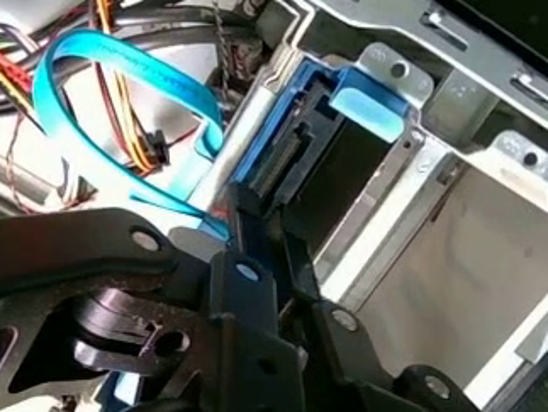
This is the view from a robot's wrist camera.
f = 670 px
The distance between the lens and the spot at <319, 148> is 6.3 inches.
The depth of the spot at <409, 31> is 5.5 inches.
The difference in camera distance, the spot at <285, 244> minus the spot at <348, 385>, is 1.6 inches.
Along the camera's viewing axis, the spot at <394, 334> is 10.9 inches out.
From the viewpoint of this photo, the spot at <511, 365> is 6.3 inches away.
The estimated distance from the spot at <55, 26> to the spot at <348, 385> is 9.6 inches.
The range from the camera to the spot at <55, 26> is 11.6 inches.
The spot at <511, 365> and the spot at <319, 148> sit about 2.7 inches from each other.
